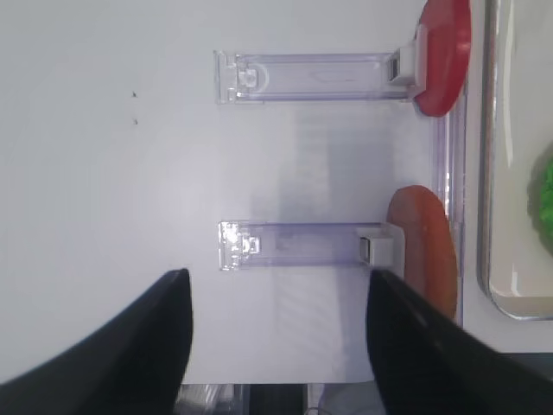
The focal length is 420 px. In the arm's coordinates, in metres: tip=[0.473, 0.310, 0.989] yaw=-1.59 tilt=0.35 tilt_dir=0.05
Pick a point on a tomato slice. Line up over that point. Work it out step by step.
Tomato slice: at (442, 56)
Where the gripper would land: (283, 218)
Offset right in the picture: about 0.097 m
Offset up in the picture: about 0.105 m
Picture right, in the arm's axes = (cos(yaw), sin(yaw)) = (cos(-1.59), sin(-1.59)) = (-0.019, -1.000)
Picture up, in the arm's axes = (-sin(yaw), cos(yaw)) = (1.000, -0.019)
Move = offset right * picture right + offset up * picture up = 0.097 * (-0.019, -1.000) + 0.105 * (1.000, -0.019) = (0.103, -0.099) m
Target = tip + move = (0.473, 0.310) + (0.103, -0.099) = (0.576, 0.211) m
Length of the move = sqrt(0.103^2 + (-0.099)^2) = 0.143 m
Lined up before the move (within 0.02 m)? 0.143 >= 0.02, so no
